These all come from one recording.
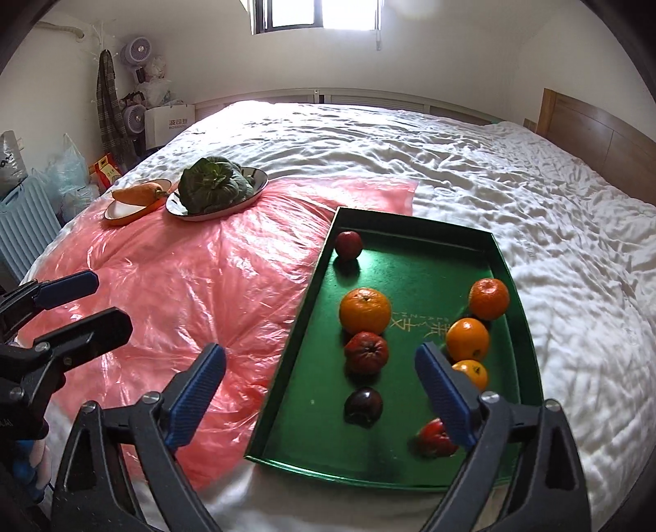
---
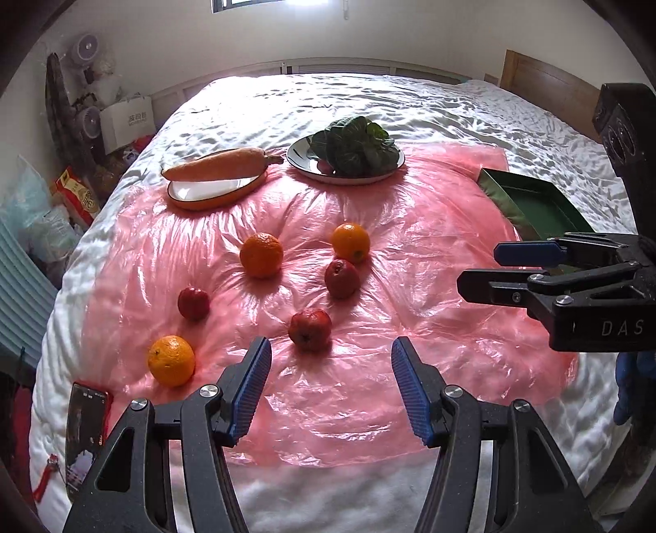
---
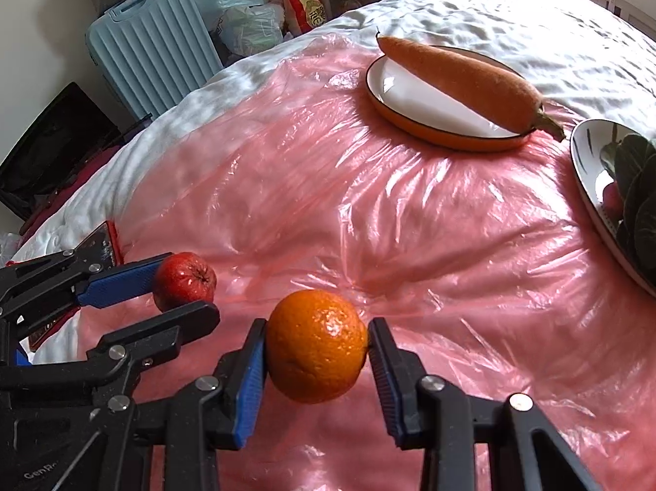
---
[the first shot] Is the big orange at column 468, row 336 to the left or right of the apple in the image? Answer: right
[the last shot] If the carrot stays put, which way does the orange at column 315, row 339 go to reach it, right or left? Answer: right
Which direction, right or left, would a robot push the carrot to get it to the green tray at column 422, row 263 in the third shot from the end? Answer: right
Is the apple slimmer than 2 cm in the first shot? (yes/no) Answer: No.
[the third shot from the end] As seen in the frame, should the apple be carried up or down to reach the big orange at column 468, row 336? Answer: down
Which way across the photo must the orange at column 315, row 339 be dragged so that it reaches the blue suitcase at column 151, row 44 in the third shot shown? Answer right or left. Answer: left
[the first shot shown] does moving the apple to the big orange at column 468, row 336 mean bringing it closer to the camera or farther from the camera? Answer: closer
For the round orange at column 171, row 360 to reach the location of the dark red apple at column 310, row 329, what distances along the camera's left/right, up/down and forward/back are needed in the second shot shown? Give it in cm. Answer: 11.1 right, then 2.7 up, then 2.1 forward
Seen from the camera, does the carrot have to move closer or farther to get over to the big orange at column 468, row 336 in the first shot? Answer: closer
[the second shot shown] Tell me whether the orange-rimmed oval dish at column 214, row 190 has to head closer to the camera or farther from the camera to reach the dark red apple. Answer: closer
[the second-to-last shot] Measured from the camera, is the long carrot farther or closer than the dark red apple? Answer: farther
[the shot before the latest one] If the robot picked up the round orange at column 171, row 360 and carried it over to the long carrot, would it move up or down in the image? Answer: up
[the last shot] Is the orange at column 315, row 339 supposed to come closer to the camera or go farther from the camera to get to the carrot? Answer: farther
